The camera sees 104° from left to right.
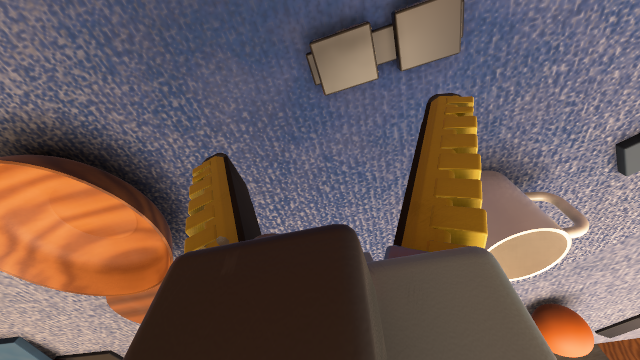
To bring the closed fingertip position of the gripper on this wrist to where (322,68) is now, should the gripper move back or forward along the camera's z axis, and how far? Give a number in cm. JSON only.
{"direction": "forward", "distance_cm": 7.1}

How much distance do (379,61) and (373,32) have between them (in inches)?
0.92

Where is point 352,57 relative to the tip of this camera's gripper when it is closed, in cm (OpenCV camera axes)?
(2.4, -8.3, 6.7)

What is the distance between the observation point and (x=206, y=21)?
20.2 cm

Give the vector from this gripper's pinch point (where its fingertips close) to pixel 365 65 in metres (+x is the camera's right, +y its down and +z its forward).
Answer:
(0.035, -0.078, 0.071)

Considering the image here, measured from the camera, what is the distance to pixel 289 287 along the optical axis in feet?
0.103

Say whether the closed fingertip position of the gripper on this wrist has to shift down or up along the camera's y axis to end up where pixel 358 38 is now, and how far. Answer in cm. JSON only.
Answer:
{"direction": "up", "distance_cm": 9.4}

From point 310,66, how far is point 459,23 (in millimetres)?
121

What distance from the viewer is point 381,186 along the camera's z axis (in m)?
0.313

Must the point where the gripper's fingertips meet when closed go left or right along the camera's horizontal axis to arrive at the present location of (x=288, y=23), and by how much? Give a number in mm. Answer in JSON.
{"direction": "left", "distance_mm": 29}

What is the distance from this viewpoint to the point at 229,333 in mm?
29

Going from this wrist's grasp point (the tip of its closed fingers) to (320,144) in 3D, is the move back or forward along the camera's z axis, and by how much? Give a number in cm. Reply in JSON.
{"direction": "forward", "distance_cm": 13.3}

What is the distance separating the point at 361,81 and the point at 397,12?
5.5 centimetres

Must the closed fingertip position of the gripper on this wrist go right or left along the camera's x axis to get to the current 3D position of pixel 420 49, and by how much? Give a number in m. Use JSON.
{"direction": "right", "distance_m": 0.079}

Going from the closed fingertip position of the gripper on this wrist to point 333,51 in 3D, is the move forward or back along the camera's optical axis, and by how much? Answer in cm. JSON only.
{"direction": "forward", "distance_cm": 6.4}

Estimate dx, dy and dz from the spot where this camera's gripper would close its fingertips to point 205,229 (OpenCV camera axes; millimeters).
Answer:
(-46, 36, -47)

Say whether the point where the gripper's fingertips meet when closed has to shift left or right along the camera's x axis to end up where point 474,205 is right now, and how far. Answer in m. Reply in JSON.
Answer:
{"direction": "right", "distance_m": 0.041}

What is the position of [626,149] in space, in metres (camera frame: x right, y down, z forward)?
(0.335, -0.033, 0.277)

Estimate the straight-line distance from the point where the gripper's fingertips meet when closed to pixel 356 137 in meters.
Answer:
0.136

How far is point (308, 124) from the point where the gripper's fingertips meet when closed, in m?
0.125
